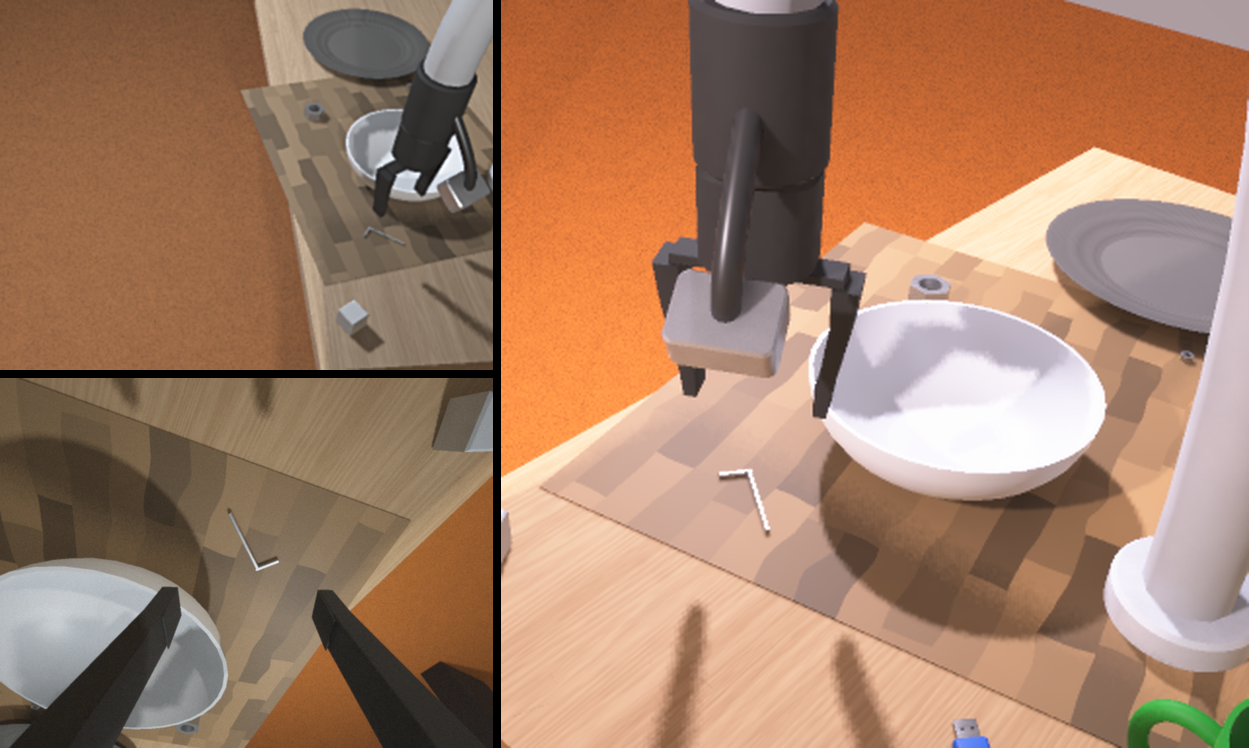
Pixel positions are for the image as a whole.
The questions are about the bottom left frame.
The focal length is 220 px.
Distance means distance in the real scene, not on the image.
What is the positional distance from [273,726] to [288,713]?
25.1cm

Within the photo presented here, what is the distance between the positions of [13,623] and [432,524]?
14.05 inches

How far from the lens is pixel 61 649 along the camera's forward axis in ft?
0.72

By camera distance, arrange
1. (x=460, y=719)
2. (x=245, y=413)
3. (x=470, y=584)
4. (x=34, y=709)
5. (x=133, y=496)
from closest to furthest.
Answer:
(x=245, y=413) < (x=133, y=496) < (x=34, y=709) < (x=470, y=584) < (x=460, y=719)

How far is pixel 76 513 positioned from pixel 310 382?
19.2cm

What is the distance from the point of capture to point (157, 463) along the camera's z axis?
15.4 centimetres

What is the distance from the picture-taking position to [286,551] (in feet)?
0.62

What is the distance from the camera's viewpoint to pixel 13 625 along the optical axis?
7.24 inches

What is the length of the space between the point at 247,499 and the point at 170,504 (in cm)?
6.0

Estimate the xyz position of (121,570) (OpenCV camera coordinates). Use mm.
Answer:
(-79, 5, 137)

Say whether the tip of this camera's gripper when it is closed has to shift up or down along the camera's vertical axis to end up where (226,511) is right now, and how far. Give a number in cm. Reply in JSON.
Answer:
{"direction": "up", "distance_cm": 6.1}

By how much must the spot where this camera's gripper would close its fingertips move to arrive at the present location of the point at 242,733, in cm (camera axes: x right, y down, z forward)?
(-0.7, 25.6, 24.3)

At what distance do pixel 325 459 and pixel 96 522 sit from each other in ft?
0.60

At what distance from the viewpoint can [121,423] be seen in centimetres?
14.2

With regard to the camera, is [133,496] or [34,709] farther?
[34,709]

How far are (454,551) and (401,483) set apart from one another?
1303 mm

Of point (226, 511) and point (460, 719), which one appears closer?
point (226, 511)

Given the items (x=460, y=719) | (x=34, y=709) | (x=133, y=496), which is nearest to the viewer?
(x=133, y=496)

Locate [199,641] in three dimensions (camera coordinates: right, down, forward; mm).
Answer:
(-49, 81, 225)

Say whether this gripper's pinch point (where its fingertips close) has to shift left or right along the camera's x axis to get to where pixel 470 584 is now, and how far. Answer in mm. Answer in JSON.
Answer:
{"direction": "right", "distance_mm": 1215}

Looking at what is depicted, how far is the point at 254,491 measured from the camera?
0.536 ft

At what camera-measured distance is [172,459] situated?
15.3 centimetres

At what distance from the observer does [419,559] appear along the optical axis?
3.628 feet

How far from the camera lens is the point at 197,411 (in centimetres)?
14.0

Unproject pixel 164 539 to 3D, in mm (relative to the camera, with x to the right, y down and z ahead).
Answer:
(-69, -20, 183)

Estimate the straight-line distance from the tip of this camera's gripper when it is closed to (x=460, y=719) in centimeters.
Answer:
195.5
